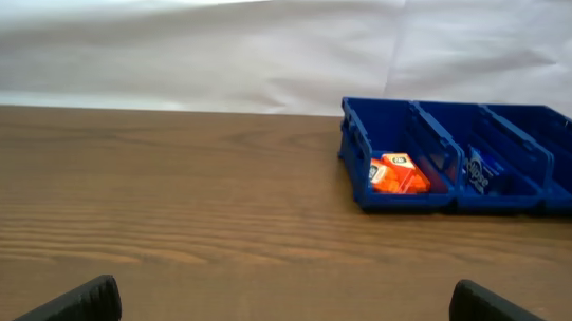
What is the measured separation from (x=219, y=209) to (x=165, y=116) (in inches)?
10.36

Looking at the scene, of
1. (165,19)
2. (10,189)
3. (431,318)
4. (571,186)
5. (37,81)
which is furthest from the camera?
(37,81)

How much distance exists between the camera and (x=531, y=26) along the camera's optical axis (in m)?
0.549

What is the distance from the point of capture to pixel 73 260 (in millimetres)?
299

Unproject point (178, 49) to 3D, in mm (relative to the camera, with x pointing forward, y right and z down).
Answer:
(537, -169, -174)

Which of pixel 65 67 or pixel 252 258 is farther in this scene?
pixel 65 67

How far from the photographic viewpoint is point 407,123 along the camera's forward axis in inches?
18.46

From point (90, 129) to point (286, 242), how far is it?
0.369 meters

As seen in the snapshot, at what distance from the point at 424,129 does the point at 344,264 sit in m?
0.205

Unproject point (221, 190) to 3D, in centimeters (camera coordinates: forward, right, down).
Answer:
(40.2, -7.6, 3.6)

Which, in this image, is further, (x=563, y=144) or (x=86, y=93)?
(x=86, y=93)

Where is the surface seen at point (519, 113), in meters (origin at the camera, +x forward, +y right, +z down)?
(0.495, 0.333, -0.067)

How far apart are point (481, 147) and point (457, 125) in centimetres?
4.9

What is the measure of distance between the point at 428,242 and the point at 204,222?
23.2 cm

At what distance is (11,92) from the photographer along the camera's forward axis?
21.85 inches

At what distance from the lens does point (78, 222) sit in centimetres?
34.1

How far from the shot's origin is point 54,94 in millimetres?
561

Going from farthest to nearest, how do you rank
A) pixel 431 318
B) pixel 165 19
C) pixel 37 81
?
pixel 37 81
pixel 165 19
pixel 431 318

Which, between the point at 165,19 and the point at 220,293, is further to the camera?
the point at 165,19

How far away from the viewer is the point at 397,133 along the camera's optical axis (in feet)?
1.611

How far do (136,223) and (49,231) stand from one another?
0.082 metres

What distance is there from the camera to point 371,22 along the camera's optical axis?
1.740 feet

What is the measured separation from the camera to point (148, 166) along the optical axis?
0.437 meters
